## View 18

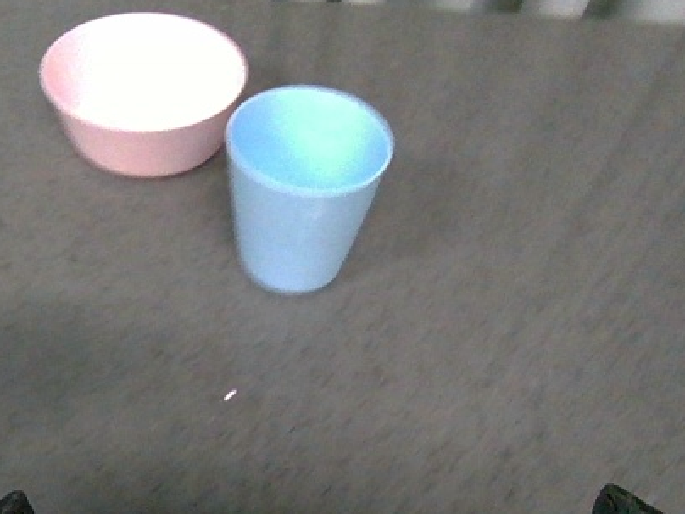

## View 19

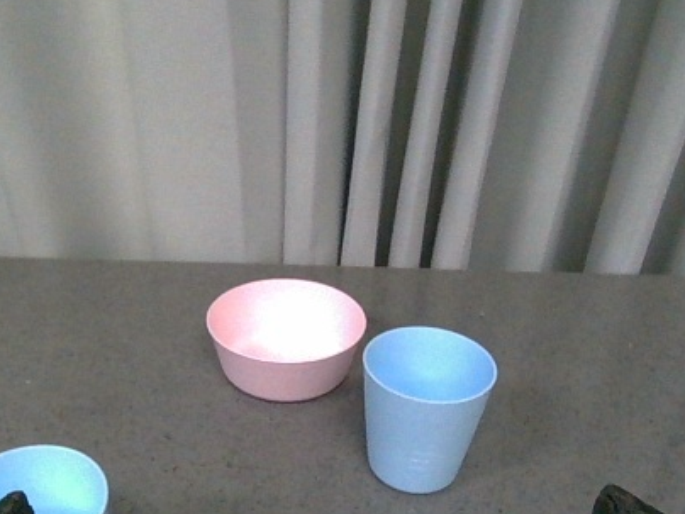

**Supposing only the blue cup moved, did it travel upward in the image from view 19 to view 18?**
Yes

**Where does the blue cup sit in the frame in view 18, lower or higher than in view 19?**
Higher

